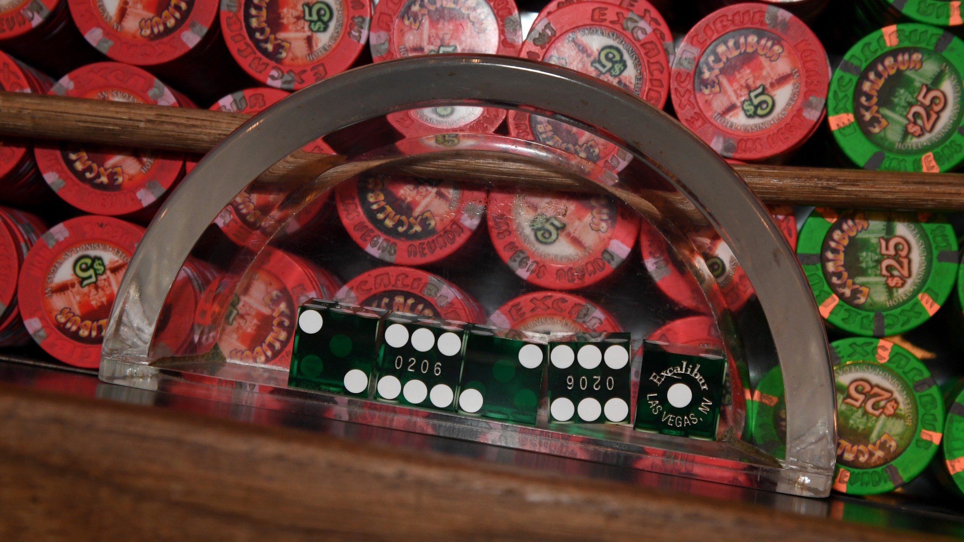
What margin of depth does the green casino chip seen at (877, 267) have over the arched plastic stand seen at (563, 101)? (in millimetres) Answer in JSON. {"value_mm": 44}
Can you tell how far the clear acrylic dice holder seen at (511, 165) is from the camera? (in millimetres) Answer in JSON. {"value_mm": 136}
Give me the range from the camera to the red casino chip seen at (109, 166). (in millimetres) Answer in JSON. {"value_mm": 169}
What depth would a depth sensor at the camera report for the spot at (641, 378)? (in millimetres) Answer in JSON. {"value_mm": 128}
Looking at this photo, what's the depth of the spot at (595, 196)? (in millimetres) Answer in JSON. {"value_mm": 137}
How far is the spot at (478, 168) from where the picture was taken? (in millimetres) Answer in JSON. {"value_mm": 136}
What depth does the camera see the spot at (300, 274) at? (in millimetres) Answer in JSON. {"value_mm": 141}
